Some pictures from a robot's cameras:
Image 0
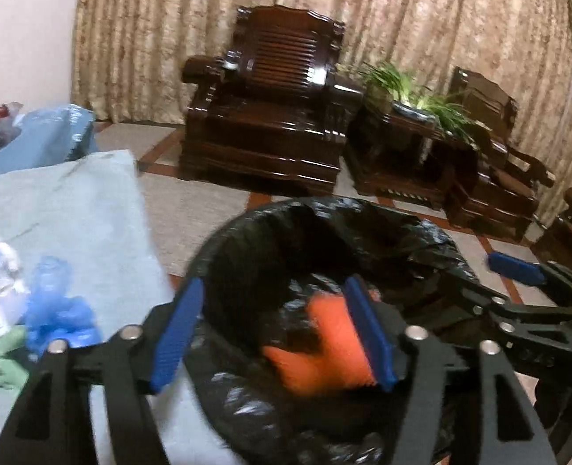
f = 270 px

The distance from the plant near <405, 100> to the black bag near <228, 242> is 1.47 m.
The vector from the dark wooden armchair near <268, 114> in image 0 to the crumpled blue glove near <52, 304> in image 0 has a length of 1.33 m.
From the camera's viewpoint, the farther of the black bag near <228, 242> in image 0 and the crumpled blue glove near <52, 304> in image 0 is the black bag.
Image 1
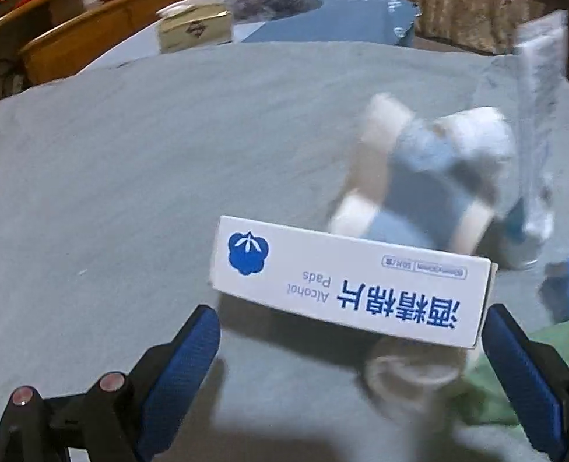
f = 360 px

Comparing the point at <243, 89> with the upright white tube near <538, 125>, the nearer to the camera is the upright white tube near <538, 125>.
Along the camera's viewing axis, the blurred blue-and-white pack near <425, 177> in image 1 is 0.15 m out.
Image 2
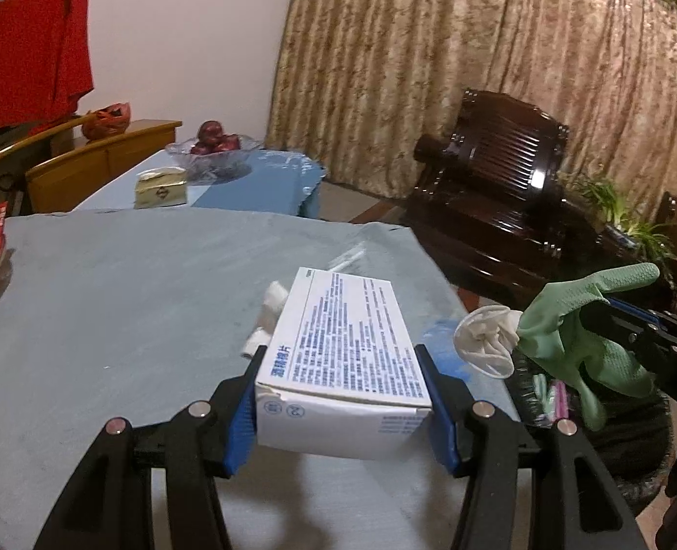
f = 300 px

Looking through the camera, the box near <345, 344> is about 0.10 m away.
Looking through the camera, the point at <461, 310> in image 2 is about 0.38 m away.
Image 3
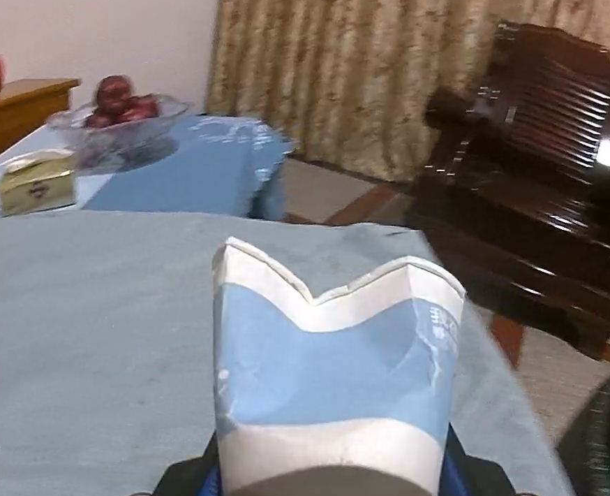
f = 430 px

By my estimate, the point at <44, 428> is 0.25 m from the camera.
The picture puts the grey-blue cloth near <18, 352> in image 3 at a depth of 0.30 m.
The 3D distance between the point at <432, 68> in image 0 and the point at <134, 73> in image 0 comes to 2.31 m.
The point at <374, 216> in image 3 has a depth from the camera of 1.80 m.
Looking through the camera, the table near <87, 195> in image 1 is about 0.28 m away.
